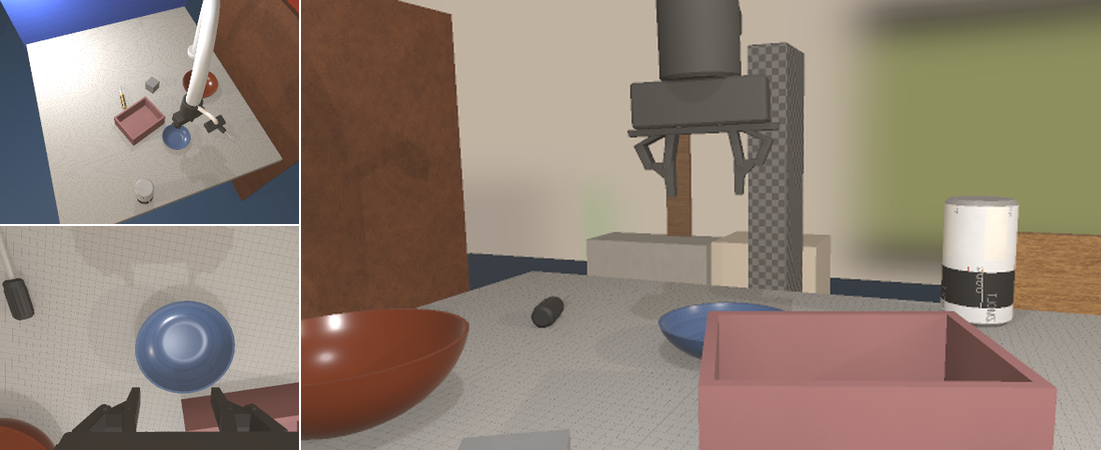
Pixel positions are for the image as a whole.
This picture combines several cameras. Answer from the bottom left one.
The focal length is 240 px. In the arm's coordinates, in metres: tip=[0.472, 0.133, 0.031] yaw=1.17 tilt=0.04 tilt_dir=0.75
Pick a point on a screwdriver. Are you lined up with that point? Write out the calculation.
Screwdriver: pixel (14, 286)
Where the gripper would land: (167, 334)
Error right in the picture ≈ -0.170 m
Error up in the picture ≈ 0.066 m
Picture right, in the arm's axes = (cos(yaw), sin(yaw)) = (cos(1.17), sin(1.17)) = (0.390, 0.921)
Picture up, in the arm's axes = (-sin(yaw), cos(yaw)) = (-0.921, 0.390)
Move = error right × picture right + error up × picture up = -0.170 × (0.390, 0.921) + 0.066 × (-0.921, 0.390) = (-0.127, -0.131) m
New position = tip + move = (0.472, 0.133) + (-0.127, -0.131) = (0.345, 0.002) m
Length of the move = √((-0.127)² + (-0.131)²) = 0.182 m
Lined up (within 0.02 m)? 0.182 ≥ 0.02, so no
